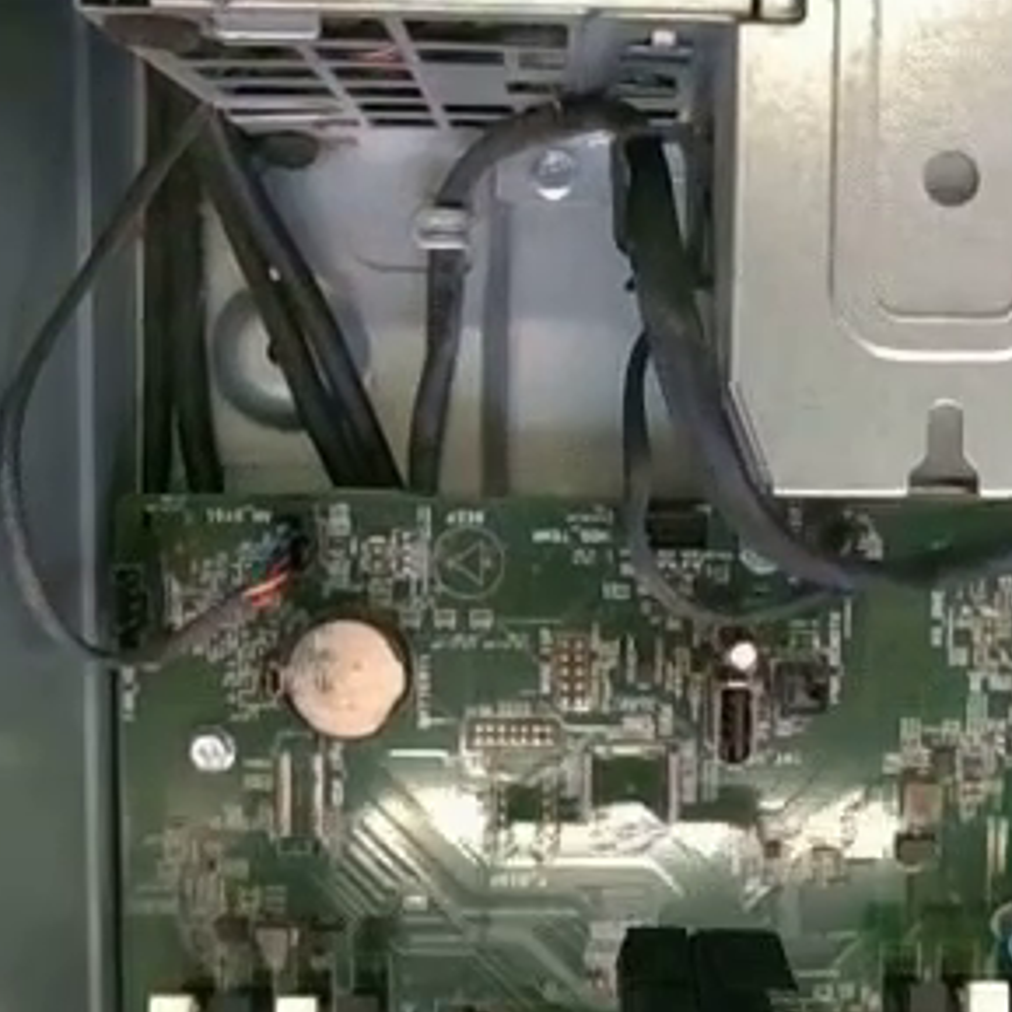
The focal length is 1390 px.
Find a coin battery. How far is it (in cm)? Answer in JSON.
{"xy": [341, 674], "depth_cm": 23.6}
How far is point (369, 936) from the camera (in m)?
0.246
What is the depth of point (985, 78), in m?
0.156
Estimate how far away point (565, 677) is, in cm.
24.4
